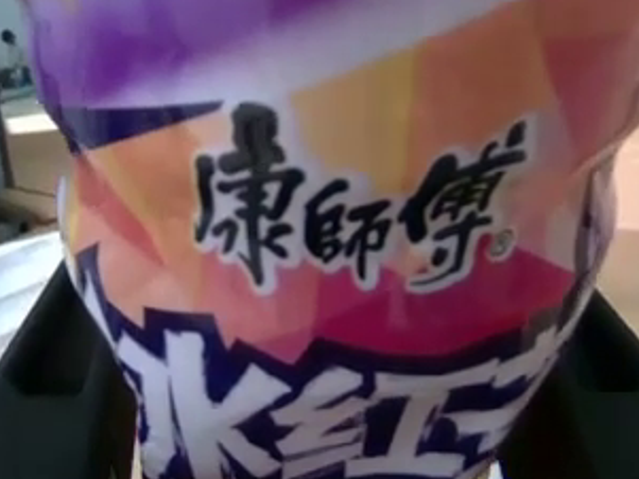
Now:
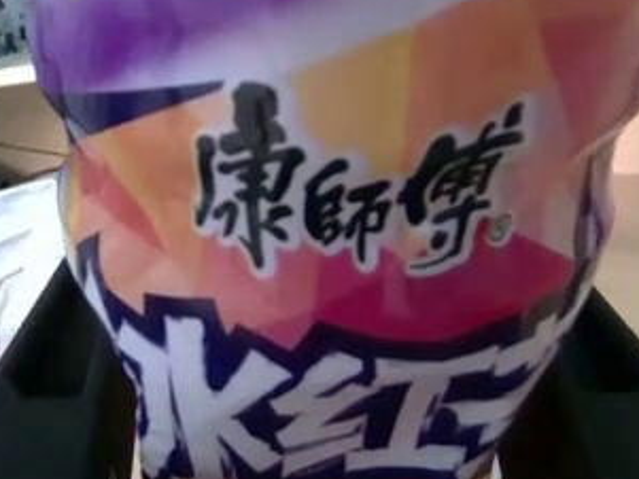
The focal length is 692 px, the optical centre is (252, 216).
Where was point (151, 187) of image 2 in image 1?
moved
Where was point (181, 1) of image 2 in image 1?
moved
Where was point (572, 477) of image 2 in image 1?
on the gripper
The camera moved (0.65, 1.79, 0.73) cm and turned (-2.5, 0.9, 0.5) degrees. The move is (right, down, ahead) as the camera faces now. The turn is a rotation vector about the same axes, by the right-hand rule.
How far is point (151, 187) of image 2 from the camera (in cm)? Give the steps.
In image 1: it moved, so can't triangulate
Depth: about 5.9 cm
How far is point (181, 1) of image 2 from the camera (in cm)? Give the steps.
In image 1: it moved, so can't triangulate
Depth: about 5.0 cm
